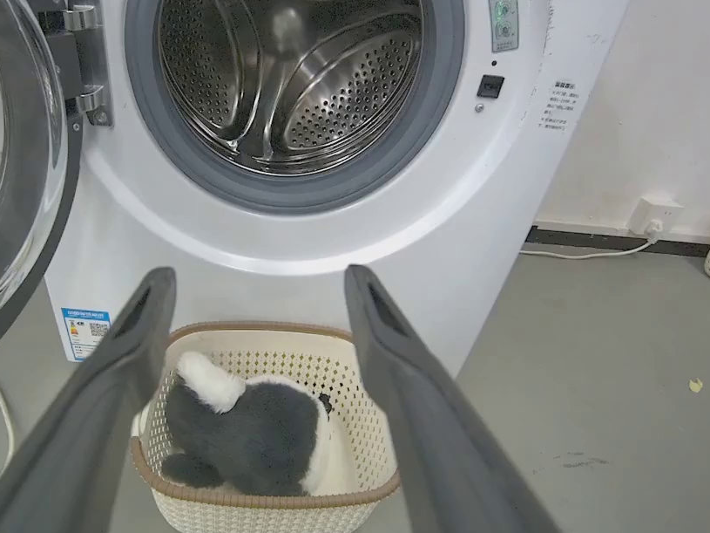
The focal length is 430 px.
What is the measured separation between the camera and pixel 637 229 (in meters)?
1.24

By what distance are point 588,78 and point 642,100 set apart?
75.6 cm

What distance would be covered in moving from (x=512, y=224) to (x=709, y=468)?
54.8cm

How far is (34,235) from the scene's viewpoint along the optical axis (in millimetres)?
271

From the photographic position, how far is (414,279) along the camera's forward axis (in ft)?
1.88

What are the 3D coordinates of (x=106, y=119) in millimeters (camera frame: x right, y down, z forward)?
(-267, -160, 415)

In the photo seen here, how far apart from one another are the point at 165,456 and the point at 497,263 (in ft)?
1.60

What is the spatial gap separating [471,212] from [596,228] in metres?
0.87

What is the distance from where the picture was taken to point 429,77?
0.45 m

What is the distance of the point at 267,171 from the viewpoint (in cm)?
52.2

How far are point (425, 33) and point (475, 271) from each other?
0.946 ft

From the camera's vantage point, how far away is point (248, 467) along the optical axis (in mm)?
473

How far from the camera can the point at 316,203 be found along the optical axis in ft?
1.68

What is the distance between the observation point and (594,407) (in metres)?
0.80

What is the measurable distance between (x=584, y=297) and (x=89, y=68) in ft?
3.54

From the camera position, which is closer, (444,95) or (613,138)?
(444,95)

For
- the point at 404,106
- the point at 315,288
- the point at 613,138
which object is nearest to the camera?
the point at 404,106

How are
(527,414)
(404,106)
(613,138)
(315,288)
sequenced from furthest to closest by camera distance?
(613,138) → (527,414) → (315,288) → (404,106)

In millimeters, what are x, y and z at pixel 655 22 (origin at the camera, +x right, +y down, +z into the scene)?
(617, -505, 958)

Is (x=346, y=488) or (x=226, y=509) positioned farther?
(x=346, y=488)

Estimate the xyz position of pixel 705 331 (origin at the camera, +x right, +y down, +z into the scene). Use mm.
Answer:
(747, 140, 1043)

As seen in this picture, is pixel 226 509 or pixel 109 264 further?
pixel 109 264

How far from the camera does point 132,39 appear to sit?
38.1 cm
